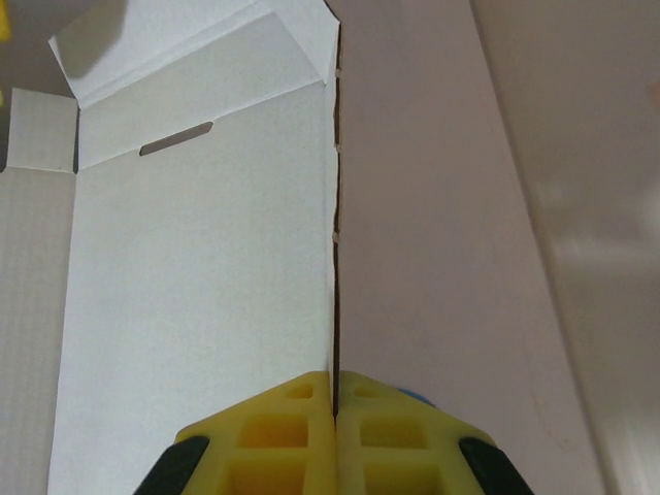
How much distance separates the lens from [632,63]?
1.215ft

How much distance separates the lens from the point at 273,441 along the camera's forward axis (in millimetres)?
73

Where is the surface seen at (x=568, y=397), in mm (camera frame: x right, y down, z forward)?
(227, 142, 379)

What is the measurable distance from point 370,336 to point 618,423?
1.014 feet

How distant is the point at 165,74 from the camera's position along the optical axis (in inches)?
7.02

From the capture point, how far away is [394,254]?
301 millimetres

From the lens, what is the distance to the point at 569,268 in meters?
0.425

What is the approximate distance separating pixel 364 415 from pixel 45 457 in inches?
6.55

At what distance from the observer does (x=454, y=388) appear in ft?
0.988

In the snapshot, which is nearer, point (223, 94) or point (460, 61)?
point (223, 94)

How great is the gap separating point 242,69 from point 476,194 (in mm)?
272

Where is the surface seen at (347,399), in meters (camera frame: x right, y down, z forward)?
(0.004, 0.029, 0.077)

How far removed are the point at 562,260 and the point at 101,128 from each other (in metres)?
0.437

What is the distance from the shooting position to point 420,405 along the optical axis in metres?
0.075

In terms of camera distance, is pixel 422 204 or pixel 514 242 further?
pixel 514 242

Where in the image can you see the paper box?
(196, 309)

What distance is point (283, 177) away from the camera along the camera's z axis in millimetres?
154

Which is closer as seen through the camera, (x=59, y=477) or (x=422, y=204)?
(x=59, y=477)
